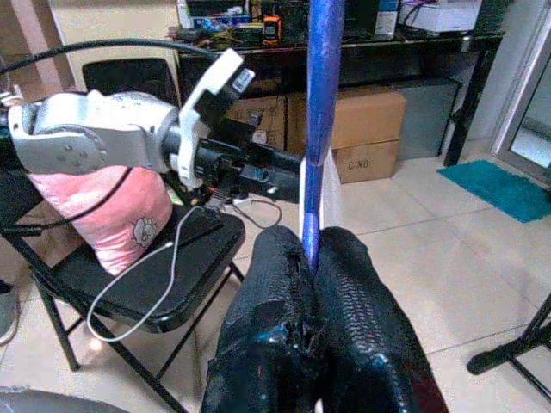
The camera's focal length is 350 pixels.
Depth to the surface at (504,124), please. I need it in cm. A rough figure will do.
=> approximately 183 cm
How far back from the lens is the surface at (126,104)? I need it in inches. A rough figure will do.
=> approximately 12 in
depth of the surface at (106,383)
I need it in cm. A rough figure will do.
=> approximately 100 cm
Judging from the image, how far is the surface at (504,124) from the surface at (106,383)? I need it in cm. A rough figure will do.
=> approximately 214 cm
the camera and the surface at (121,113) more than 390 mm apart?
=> no
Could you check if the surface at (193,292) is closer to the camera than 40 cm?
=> no
